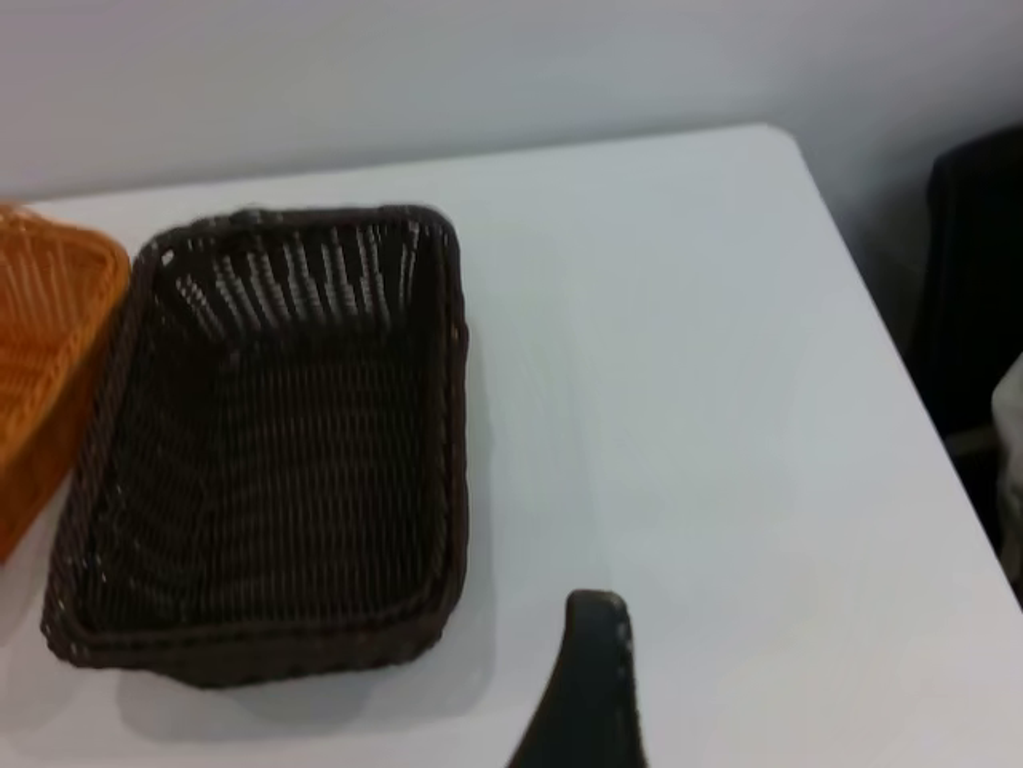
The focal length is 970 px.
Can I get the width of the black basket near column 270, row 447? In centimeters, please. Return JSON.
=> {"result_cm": 20.6}
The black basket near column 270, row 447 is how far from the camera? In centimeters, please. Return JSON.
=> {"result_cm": 60.7}
